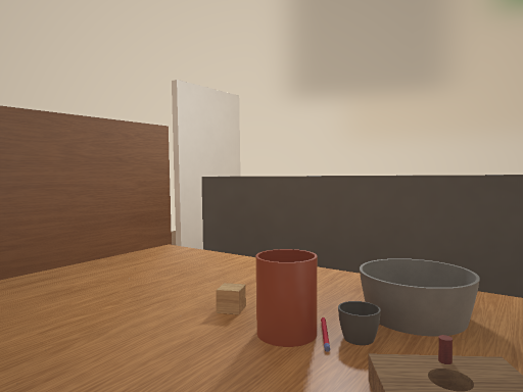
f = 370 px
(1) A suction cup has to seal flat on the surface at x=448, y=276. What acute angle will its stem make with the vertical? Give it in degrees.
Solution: 81 deg
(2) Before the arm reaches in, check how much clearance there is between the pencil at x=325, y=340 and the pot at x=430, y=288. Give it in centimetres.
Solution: 7.1 cm
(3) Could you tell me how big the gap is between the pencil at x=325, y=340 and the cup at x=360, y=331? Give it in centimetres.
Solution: 2.0 cm
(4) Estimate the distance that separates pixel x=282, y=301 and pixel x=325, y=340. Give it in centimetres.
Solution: 7.8 cm
